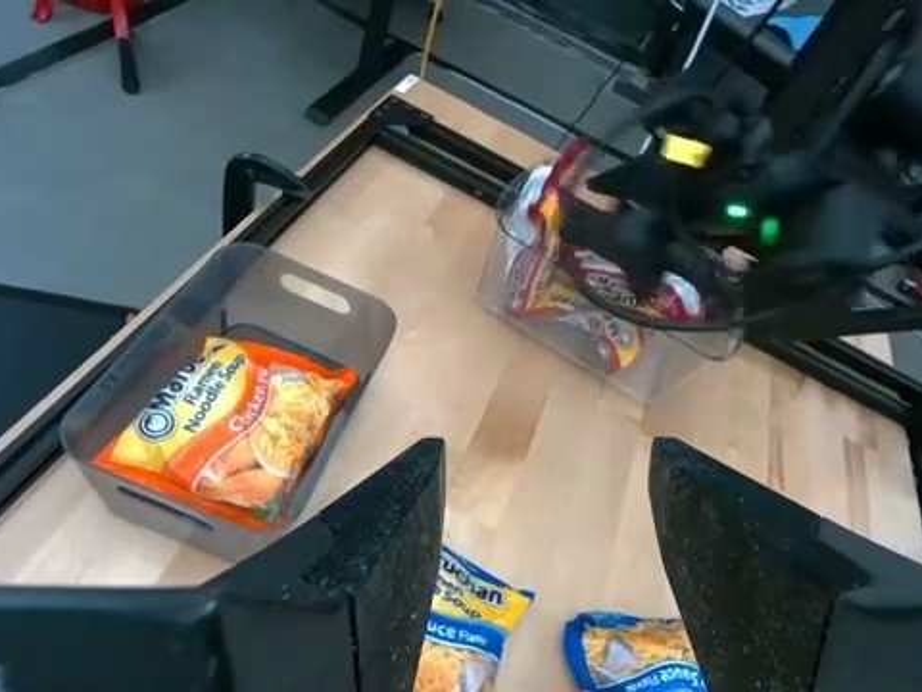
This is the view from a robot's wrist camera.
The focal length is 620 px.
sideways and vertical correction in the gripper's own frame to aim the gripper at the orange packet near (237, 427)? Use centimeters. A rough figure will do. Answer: It's 17 centimeters left and 13 centimeters down in the gripper's frame.
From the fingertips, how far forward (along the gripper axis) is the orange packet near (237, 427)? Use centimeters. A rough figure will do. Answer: The orange packet near (237, 427): 27 centimeters.
